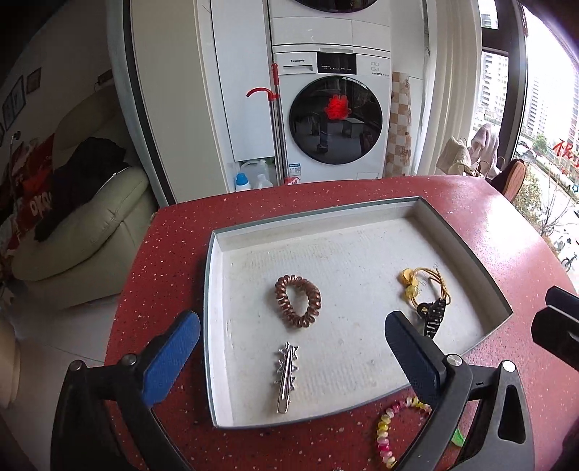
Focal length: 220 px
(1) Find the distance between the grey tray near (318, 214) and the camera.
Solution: 27.1 centimetres
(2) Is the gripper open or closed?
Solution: open
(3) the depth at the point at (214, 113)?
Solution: 71.1 centimetres
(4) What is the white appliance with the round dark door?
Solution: a front-loading washer or dryer
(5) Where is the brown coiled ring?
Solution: The brown coiled ring is in the white tray with the grey rim.
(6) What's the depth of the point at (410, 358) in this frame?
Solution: 7.7 centimetres
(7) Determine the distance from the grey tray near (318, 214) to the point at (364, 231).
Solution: 6.7 centimetres
